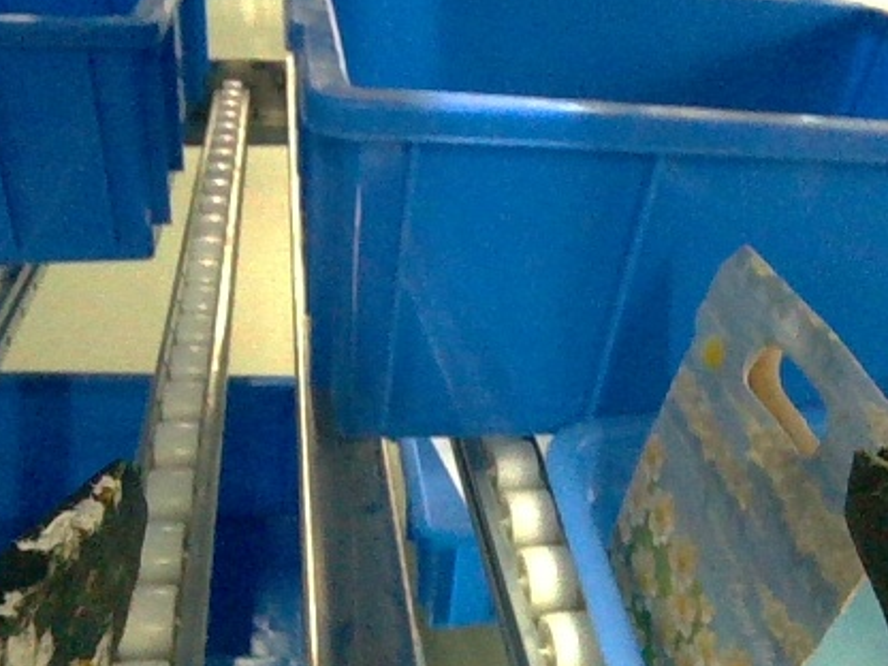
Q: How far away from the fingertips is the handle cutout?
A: 19.8 cm
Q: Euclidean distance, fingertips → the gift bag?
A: 19.6 cm
